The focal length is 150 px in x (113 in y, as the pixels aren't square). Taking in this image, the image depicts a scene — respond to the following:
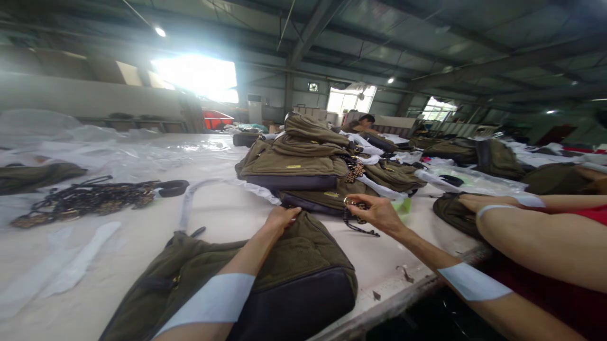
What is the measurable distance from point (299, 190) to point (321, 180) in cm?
7.3

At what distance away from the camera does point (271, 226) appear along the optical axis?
28.0 cm

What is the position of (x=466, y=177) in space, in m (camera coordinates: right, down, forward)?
(0.925, 0.067, 0.841)

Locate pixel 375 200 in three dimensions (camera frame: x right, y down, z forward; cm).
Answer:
(14.8, 8.7, 31.0)

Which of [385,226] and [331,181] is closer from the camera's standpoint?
[385,226]

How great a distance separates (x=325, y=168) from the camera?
422 millimetres

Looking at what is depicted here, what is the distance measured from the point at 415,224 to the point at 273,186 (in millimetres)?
442

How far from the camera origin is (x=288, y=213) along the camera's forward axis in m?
0.335

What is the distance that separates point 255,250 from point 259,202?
26.5cm

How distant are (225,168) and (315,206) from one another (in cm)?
55.0

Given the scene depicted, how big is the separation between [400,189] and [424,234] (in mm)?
168

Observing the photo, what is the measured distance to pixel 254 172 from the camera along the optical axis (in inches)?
17.29

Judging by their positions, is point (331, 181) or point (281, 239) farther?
point (331, 181)

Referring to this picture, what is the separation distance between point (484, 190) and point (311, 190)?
885 mm

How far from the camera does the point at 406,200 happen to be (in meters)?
0.504

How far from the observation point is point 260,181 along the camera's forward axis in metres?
0.427

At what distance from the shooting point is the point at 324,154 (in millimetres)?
455

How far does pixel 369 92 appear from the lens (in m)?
7.717

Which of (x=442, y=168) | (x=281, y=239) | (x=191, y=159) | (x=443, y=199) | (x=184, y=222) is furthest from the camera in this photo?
(x=442, y=168)

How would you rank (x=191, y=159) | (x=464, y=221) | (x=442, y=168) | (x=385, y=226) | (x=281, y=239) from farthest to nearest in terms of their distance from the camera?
(x=442, y=168) > (x=191, y=159) > (x=464, y=221) > (x=281, y=239) > (x=385, y=226)

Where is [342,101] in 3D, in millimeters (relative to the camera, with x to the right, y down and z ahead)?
(1887, -4502, 7431)

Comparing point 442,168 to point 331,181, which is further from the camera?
point 442,168

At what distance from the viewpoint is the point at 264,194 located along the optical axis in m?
0.401
